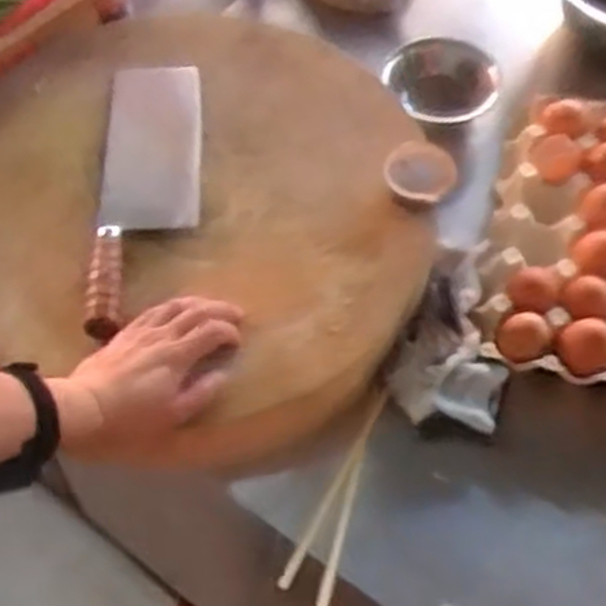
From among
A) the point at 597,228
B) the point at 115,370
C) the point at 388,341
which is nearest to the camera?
the point at 115,370

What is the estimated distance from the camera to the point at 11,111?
979 mm

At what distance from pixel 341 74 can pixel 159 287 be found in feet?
1.013

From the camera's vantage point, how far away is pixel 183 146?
91.5cm

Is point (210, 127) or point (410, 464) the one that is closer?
point (410, 464)

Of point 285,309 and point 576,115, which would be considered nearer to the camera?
point 285,309

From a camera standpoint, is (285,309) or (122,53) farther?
(122,53)

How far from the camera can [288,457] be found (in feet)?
2.782

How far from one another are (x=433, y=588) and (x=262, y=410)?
0.191 metres

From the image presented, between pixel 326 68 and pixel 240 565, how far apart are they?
2.624 feet

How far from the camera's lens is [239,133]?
942 mm

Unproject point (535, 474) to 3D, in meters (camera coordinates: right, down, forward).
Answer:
(0.200, 0.148, 0.845)

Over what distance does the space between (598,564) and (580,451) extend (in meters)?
0.131

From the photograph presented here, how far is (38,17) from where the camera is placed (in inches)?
40.39

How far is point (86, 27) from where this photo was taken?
3.364ft

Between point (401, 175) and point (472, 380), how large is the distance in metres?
0.193

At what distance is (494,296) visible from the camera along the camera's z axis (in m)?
0.855

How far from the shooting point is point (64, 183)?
932 mm

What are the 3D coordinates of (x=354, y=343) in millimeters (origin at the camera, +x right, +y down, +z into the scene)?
(41, 33, 793)

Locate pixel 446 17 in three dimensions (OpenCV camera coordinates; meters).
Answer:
(0.164, -0.326, 1.121)

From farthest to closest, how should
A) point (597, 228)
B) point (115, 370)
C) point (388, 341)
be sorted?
point (597, 228) > point (388, 341) > point (115, 370)

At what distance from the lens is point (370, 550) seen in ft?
2.586
